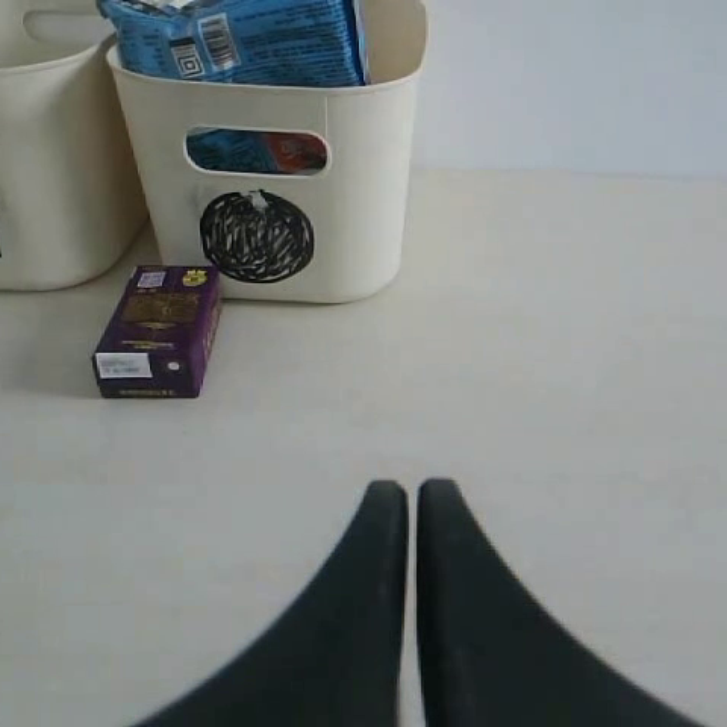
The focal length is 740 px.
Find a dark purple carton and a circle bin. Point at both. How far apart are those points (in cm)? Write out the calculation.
Dark purple carton: pixel (150, 355), depth ≈ 38.2 cm
Circle bin: pixel (332, 250), depth ≈ 44.7 cm
Offset in the image plane ≈ 10.4 cm
Depth offset = 44.7 - 38.2 = 6.5 cm
Straight-line distance = sqrt(offset in the image plane^2 + depth offset^2) = sqrt(10.4^2 + 6.5^2) = 12.3 cm
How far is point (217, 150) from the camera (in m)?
0.453
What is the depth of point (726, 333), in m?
0.465
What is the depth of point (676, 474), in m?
0.366
